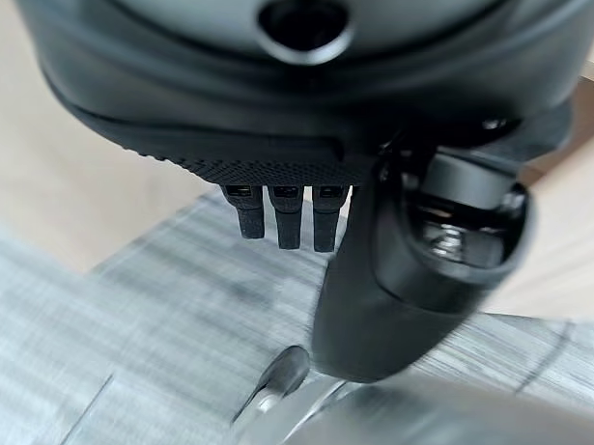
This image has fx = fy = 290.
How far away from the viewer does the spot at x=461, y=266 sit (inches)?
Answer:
2.3 in
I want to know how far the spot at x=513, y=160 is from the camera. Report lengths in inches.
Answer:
2.4 in
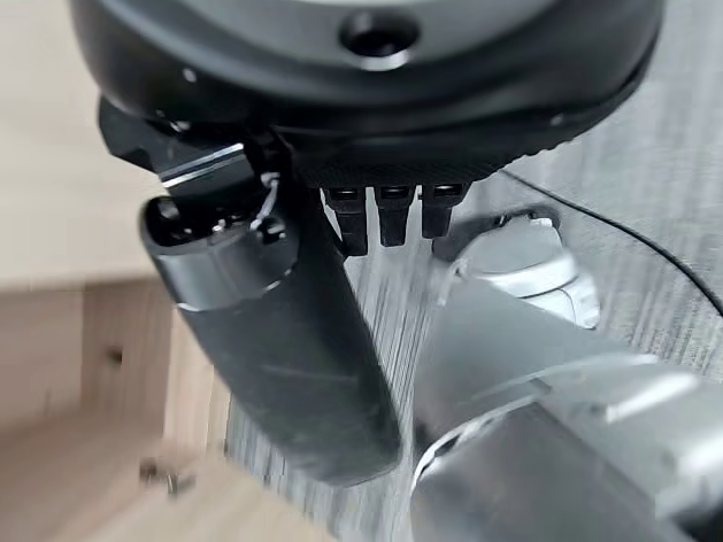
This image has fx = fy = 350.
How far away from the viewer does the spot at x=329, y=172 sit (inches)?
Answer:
2.6 in
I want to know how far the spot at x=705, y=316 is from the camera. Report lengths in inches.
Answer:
18.5 in
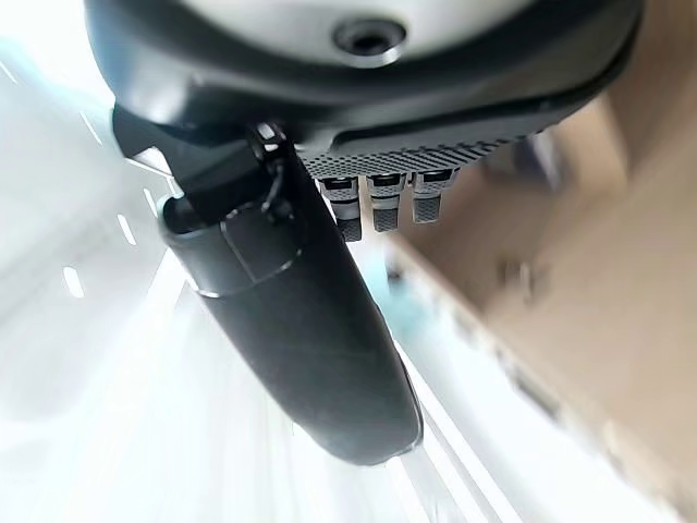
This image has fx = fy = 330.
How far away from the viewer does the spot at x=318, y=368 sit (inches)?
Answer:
3.3 in
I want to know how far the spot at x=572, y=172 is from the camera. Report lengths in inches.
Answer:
20.3 in
